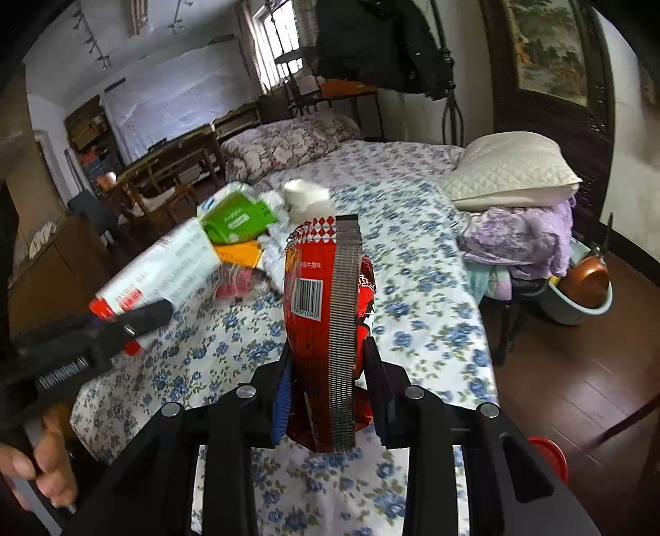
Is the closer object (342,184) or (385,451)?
(385,451)

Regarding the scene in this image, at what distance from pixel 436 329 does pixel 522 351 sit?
67.1 centimetres

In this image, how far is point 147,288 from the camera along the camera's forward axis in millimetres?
134

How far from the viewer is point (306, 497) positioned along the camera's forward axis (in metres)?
0.118

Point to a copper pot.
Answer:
(586,285)

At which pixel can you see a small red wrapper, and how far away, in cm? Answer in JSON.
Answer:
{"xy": [233, 283], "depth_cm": 25.3}

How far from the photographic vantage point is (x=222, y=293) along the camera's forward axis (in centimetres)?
25.8

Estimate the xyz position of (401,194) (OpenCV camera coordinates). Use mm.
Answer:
(109, -133, 364)

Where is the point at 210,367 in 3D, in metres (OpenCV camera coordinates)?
(-0.113, 0.081, 0.210)

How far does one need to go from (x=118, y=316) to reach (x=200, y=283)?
73 millimetres

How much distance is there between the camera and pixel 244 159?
45.68 inches

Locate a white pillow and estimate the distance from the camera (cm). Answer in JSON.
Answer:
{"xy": [512, 173], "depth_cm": 38.5}

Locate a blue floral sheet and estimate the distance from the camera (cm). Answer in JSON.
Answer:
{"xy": [413, 289], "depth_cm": 22.5}

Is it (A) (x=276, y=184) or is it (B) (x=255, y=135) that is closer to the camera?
(A) (x=276, y=184)

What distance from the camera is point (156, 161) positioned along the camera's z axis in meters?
1.422

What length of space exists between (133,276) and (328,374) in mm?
137

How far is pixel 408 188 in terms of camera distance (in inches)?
14.78

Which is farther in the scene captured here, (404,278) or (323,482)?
(404,278)

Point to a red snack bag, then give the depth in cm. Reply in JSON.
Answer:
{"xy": [320, 305], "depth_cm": 8.5}

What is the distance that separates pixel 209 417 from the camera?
0.068m

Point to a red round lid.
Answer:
[549,458]

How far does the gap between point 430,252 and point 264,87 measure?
3282 mm

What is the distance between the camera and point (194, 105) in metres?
2.289
